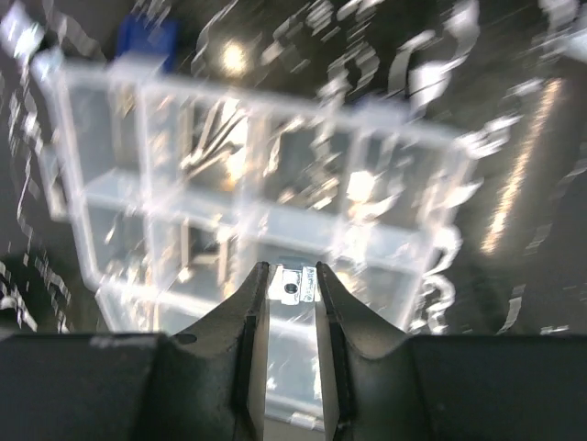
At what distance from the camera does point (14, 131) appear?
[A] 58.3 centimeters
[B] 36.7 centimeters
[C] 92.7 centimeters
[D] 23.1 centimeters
[D] 23.1 centimeters
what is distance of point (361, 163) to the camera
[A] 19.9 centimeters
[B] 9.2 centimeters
[A] 19.9 centimeters
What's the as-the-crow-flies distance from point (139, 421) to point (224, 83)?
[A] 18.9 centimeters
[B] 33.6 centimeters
[A] 18.9 centimeters
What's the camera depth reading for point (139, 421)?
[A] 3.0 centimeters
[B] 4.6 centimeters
[A] 3.0 centimeters
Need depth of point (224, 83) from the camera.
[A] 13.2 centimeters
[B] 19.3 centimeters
[B] 19.3 centimeters
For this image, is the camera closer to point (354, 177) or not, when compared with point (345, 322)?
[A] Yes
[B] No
[B] No
